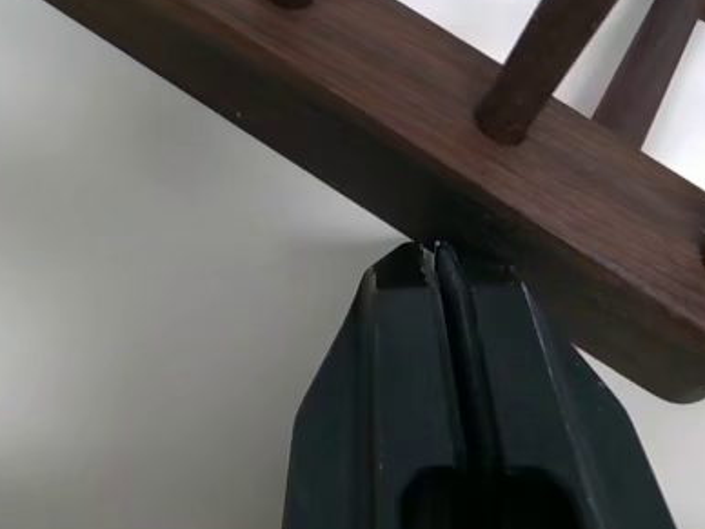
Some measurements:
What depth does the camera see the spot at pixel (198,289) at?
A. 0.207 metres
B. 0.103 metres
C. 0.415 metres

B. 0.103 metres

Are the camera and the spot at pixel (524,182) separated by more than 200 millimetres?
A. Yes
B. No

B. No

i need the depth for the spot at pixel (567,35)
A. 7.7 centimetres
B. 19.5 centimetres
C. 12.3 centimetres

A. 7.7 centimetres

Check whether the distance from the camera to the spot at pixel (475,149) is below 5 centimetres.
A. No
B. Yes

A. No

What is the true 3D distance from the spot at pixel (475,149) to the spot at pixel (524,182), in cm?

0.8 centimetres.

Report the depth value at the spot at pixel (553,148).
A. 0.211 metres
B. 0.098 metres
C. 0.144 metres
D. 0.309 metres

B. 0.098 metres

